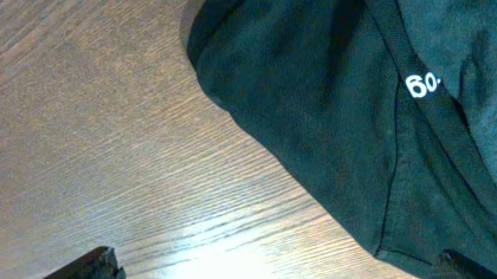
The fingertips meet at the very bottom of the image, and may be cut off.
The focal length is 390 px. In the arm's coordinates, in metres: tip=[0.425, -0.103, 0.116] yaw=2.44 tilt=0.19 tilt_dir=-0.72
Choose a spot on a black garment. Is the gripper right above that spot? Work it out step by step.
Black garment: pixel (374, 93)
Where the gripper would land: (316, 110)
Gap right in the picture ≈ 0.027 m
Gap up in the picture ≈ 0.010 m
Picture right, in the arm's axes = (cos(yaw), sin(yaw)) = (cos(2.44), sin(2.44)) = (-0.764, 0.645)
Picture up, in the arm's axes = (-sin(yaw), cos(yaw)) = (-0.645, -0.764)
Move = gap right × picture right + gap up × picture up = 0.027 × (-0.764, 0.645) + 0.010 × (-0.645, -0.764) = (-0.027, 0.010) m
Goal = tip + move = (0.425, -0.103) + (-0.027, 0.010) = (0.398, -0.093) m
Length of the move = √((-0.027)² + 0.010²) = 0.029 m
Lined up (within 0.02 m)? 0.029 ≥ 0.02, so no
